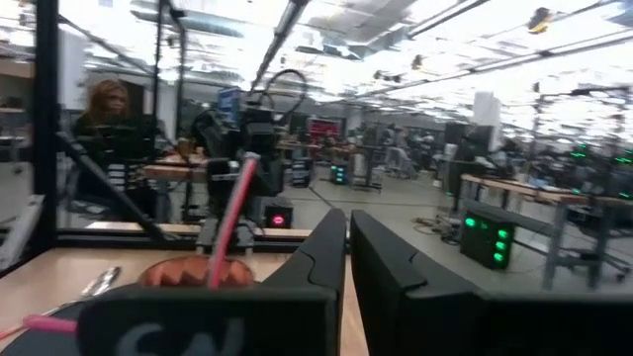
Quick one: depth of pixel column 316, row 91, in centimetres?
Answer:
538.0 cm
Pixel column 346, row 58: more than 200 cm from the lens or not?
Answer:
yes
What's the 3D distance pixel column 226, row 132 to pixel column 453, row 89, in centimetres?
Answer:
529.5 cm
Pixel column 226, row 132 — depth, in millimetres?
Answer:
637 mm
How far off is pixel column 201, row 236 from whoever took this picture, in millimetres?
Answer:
733 mm
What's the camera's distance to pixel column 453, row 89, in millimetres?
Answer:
5164 mm
